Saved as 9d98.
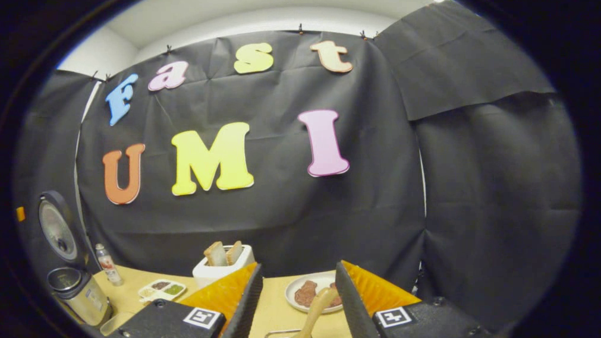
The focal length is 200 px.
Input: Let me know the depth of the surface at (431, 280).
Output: Close to 0.625 metres.
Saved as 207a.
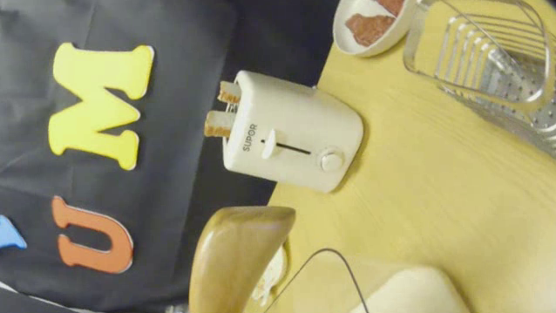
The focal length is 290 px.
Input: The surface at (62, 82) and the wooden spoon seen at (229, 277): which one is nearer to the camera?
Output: The wooden spoon seen at (229, 277).
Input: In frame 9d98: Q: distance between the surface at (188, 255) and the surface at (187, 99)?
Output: roughly 0.785 metres
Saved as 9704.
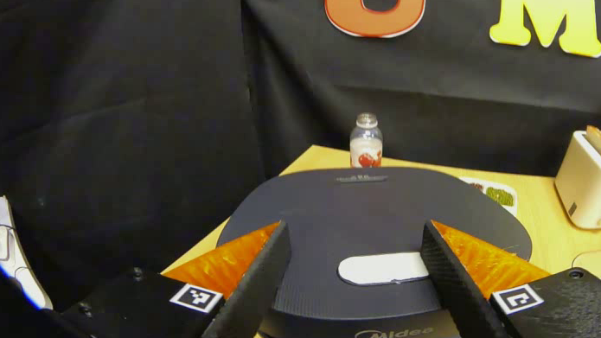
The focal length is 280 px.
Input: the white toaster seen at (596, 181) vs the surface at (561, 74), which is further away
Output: My answer is the surface at (561, 74).
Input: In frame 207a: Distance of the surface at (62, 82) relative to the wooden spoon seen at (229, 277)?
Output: It comes to 0.773 metres.
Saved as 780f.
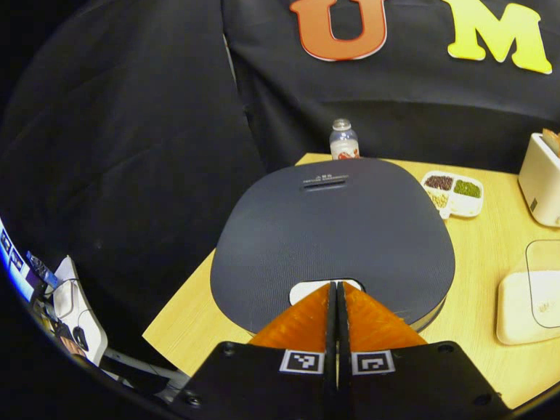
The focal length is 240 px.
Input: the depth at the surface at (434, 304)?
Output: About 0.117 metres.
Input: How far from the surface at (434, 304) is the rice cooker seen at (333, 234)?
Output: My estimate is 0.105 metres.
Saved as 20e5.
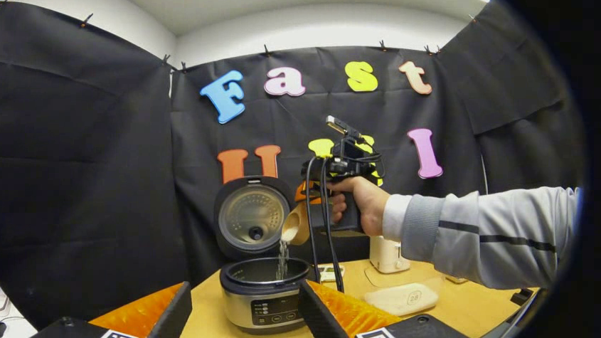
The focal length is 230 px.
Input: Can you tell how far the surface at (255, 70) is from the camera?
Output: It's about 1.216 metres away.
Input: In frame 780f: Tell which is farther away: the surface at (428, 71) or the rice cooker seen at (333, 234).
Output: I think the surface at (428, 71).
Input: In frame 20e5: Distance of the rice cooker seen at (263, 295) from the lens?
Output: Estimated at 0.379 metres.
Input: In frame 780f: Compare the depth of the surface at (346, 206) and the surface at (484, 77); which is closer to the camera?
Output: The surface at (346, 206).
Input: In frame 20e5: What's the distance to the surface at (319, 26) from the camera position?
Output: 1.346 metres.
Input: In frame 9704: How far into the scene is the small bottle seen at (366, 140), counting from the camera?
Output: Approximately 0.509 metres.
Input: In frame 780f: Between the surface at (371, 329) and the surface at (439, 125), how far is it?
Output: Approximately 0.688 metres.
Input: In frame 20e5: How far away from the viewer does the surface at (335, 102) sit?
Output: About 1.155 metres from the camera.
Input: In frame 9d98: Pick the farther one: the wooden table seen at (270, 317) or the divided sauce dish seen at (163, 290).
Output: I'd go with the divided sauce dish.
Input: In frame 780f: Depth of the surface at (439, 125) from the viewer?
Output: About 0.515 metres.
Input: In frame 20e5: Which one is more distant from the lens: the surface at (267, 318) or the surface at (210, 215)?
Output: The surface at (210, 215), by depth.
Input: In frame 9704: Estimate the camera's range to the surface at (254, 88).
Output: The camera is 0.886 metres from the surface at (254, 88).
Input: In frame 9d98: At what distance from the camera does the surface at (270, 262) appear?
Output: The camera is 0.654 metres from the surface at (270, 262).
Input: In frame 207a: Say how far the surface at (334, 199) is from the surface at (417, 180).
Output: Around 0.169 metres.
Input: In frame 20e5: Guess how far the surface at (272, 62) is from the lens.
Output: It's 1.219 metres away.
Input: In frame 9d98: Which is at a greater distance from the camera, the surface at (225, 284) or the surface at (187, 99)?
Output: The surface at (187, 99), by depth.
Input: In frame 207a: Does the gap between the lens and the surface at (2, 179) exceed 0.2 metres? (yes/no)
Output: Yes
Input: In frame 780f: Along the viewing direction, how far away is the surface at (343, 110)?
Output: 0.653 metres, roughly.
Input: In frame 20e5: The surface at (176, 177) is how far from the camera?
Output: Roughly 1.077 metres.
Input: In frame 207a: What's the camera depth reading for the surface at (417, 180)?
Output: 0.270 metres or so.
